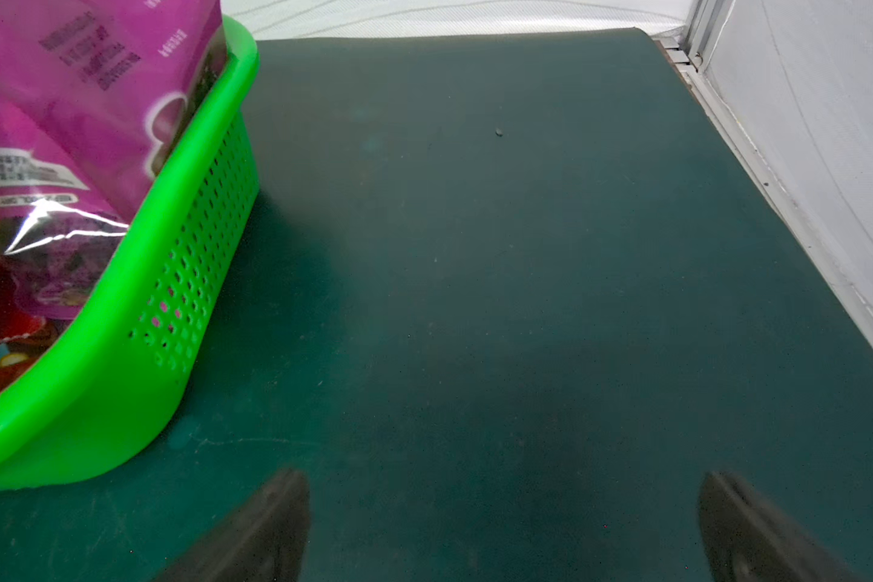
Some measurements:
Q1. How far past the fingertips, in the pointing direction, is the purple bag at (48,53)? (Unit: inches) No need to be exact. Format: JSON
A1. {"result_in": 4}

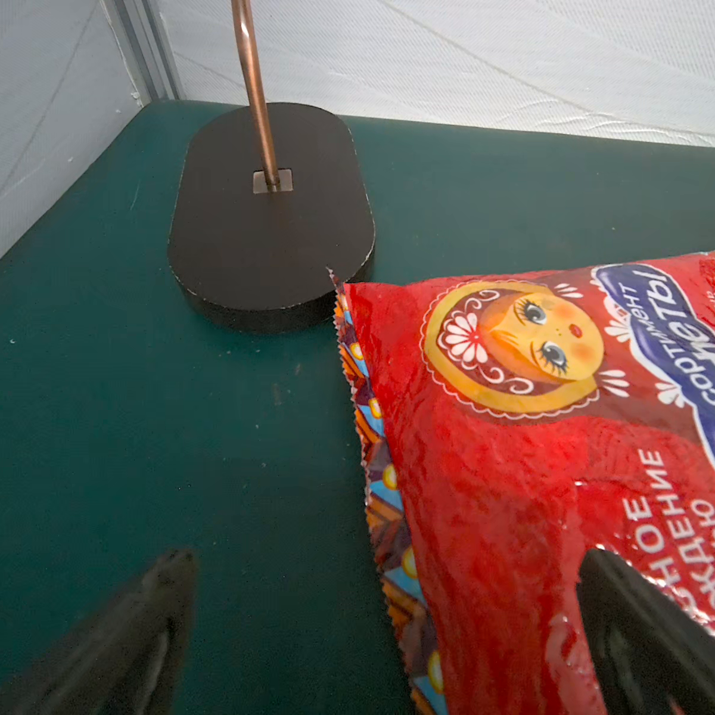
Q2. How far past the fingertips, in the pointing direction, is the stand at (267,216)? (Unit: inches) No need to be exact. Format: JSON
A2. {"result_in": 7}

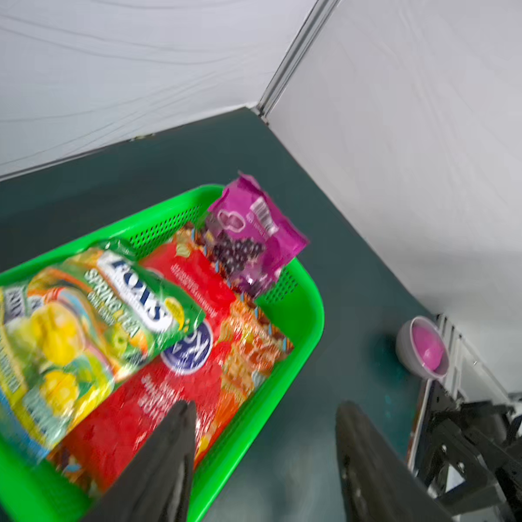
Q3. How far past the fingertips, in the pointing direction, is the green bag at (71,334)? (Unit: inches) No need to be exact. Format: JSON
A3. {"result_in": 5}

